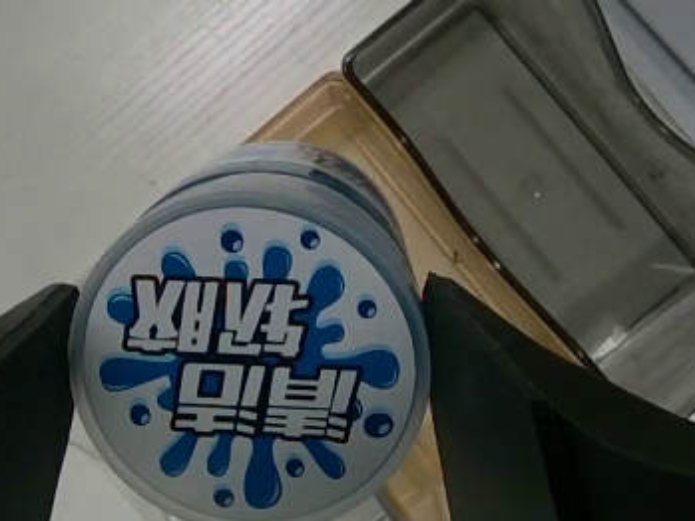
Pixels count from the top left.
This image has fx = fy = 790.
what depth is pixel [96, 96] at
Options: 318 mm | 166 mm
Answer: 318 mm
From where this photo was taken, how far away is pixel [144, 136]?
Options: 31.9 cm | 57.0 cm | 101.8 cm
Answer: 31.9 cm
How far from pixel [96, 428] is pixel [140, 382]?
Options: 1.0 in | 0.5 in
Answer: 0.5 in
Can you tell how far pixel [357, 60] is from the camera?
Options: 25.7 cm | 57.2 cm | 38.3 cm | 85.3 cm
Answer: 25.7 cm
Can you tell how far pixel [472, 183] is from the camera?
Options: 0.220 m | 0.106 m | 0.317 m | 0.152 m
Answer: 0.317 m
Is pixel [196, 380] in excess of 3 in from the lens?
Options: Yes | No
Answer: Yes
